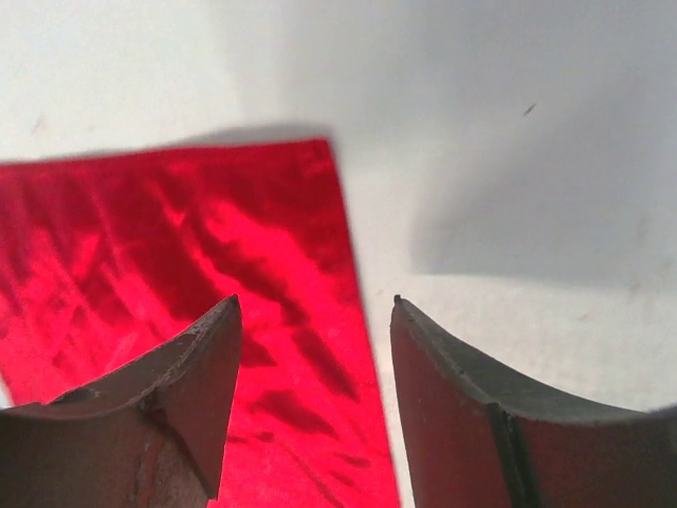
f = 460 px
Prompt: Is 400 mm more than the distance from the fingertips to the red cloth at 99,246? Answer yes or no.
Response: Yes.

